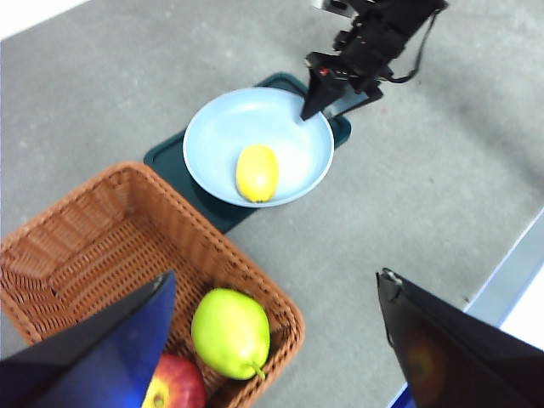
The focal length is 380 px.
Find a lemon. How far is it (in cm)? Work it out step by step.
Position in the image: (257, 172)
Edges: (257, 144), (257, 201)
Span in pixels = 201 - 144 = 57 px
Actual span ≈ 7.4 cm
Depth = focal length · actual span / span in pixels = 380 · 7.4 / 57 = 49.3 cm
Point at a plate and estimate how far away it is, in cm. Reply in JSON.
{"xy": [221, 137], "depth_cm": 55.6}
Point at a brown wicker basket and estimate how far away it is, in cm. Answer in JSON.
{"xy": [85, 246], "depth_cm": 46.3}
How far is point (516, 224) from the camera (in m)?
0.503
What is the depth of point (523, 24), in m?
0.711
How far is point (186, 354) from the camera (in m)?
0.406
